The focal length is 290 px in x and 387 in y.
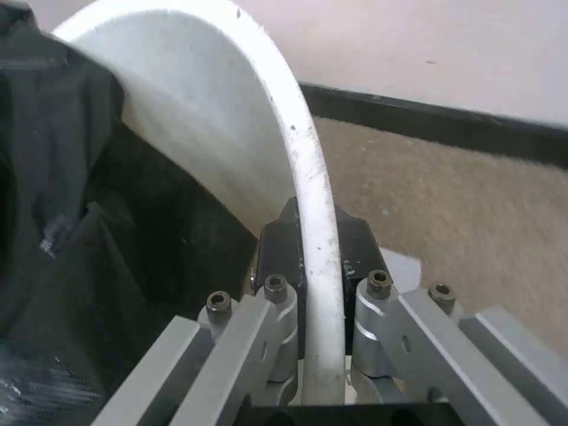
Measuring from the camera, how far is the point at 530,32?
11.77 inches

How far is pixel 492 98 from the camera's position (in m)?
0.359

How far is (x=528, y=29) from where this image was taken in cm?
29.8

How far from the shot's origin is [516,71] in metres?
0.327

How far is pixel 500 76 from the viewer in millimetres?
337

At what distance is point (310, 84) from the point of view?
1.576 feet
